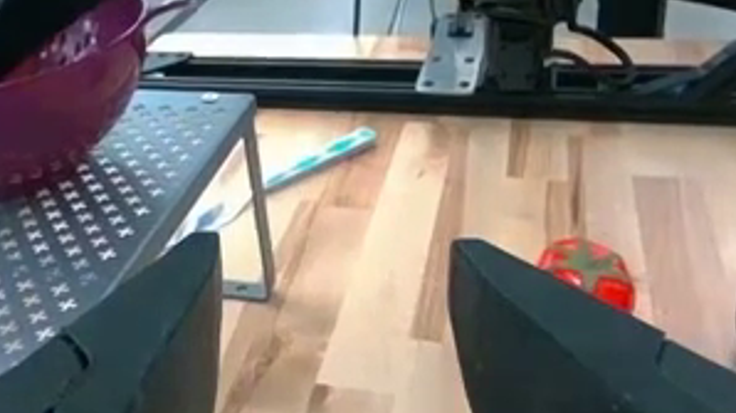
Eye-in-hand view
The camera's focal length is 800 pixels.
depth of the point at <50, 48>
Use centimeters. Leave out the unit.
39.1
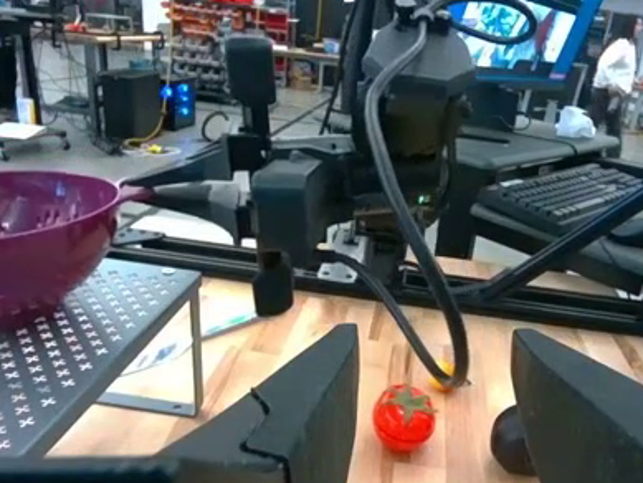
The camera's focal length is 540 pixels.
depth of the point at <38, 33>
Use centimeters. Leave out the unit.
367.6
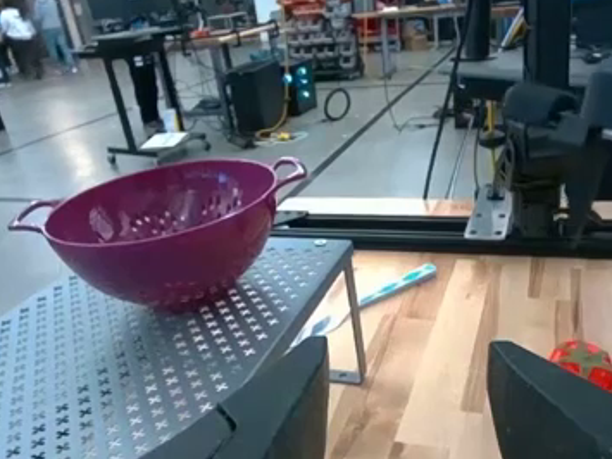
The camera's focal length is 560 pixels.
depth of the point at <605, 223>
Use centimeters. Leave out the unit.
64.8
